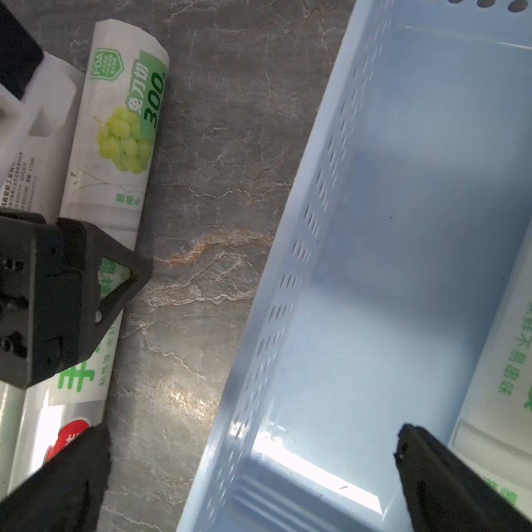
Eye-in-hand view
Input: Please give the horizontal and the vertical move that line up the jaws with the light blue basket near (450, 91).
A) 11.7cm to the left, then 9.4cm up
B) 11.7cm to the right, then 9.4cm down
C) 11.7cm to the left, then 9.4cm down
D) 11.7cm to the right, then 9.4cm up
Output: D
Input: How far is the light blue basket in front of your fingers, counting only the direction they point?
A) 14.7cm
B) 10.1cm
Output: A
